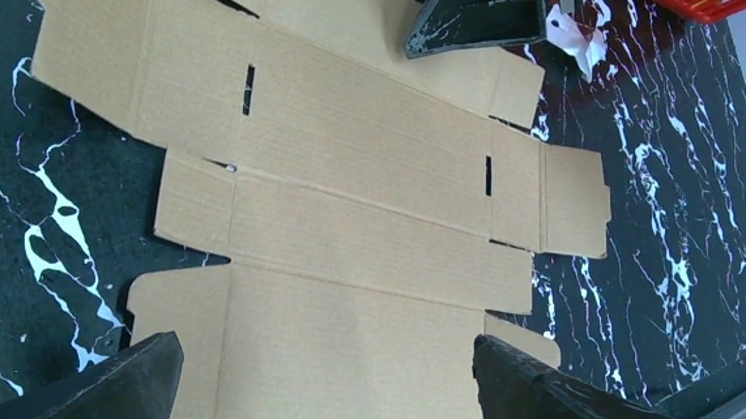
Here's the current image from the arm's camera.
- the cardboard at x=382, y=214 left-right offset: right 1.3 inches
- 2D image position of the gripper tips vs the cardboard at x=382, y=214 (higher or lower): lower
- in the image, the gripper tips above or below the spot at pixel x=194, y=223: below
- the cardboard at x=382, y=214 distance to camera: 11.9 inches
